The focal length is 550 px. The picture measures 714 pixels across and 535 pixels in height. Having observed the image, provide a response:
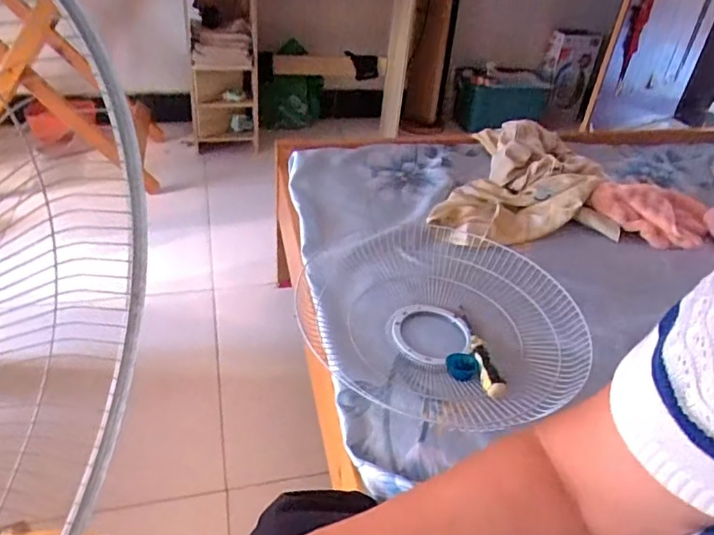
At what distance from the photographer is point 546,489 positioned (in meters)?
0.336

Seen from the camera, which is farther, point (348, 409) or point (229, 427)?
point (229, 427)

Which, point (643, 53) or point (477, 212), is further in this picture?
point (643, 53)

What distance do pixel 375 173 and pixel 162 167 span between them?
104.4 cm

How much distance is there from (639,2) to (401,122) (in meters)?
1.013

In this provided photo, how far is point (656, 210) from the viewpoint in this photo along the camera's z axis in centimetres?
110.2

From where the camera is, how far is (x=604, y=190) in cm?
110.1

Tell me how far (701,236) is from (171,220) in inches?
54.54

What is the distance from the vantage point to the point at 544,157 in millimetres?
1184

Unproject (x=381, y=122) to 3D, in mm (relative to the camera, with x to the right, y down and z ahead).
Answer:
(108, -650, 2450)

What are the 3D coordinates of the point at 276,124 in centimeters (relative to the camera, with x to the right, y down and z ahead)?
(-30.9, -54.6, 207.9)

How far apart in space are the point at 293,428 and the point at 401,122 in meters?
1.689

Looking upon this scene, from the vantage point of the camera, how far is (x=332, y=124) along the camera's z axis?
2.291m

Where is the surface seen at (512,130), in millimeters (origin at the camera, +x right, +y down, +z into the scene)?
(363, -322, 1288)

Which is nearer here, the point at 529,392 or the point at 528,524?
the point at 528,524

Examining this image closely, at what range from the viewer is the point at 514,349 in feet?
2.688

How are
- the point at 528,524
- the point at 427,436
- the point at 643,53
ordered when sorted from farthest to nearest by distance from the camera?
the point at 643,53 > the point at 427,436 > the point at 528,524

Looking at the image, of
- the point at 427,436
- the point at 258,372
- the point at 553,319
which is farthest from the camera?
the point at 258,372

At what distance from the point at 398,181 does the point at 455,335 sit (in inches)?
18.73

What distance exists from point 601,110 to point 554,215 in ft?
5.197

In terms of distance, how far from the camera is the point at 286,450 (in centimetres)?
113.1

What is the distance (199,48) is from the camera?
69.22 inches

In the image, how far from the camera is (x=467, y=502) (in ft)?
1.124
